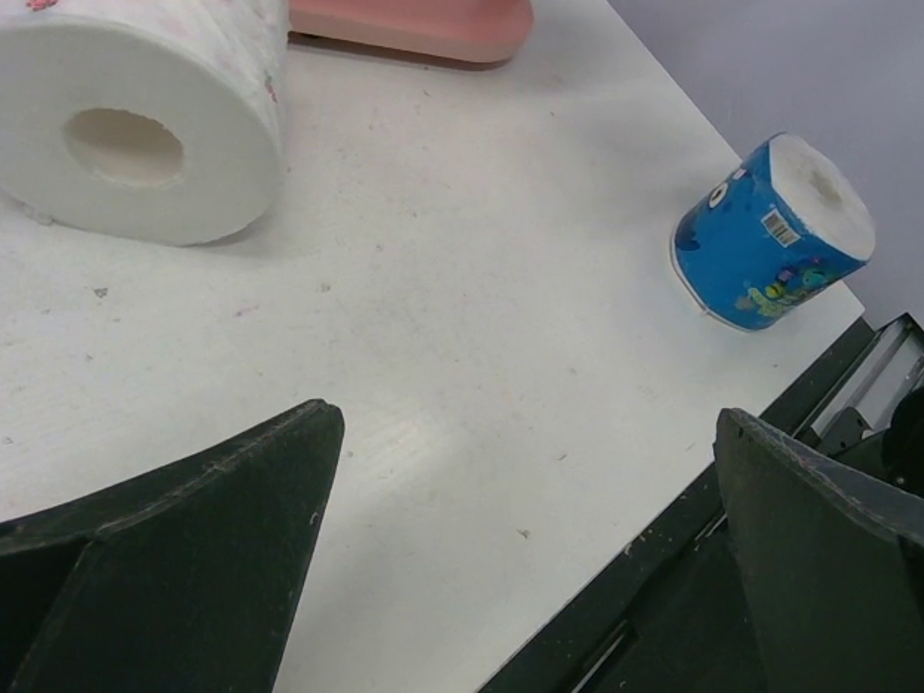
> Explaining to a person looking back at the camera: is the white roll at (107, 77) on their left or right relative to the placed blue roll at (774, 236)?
right
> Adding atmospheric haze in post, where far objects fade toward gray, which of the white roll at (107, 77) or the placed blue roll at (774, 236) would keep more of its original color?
the white roll
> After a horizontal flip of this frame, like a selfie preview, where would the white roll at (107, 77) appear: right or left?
right
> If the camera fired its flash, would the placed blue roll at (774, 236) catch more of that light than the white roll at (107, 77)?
no
